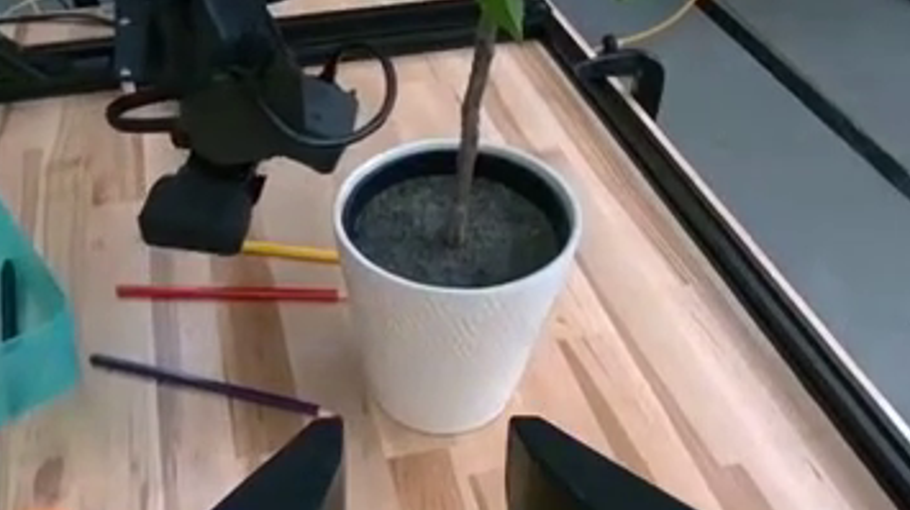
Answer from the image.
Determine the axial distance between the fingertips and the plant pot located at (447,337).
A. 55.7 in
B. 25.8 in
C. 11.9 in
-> C. 11.9 in
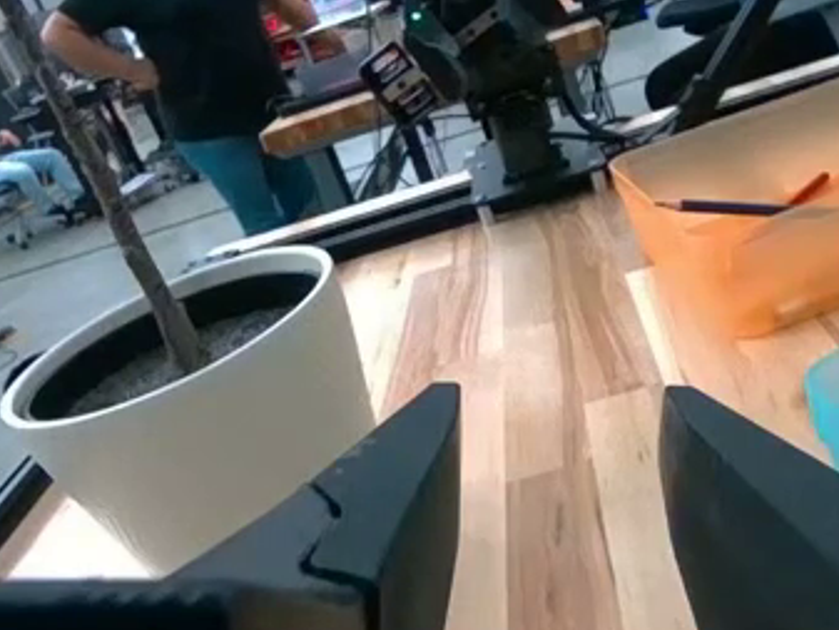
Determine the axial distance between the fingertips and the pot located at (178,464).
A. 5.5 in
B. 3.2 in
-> A. 5.5 in
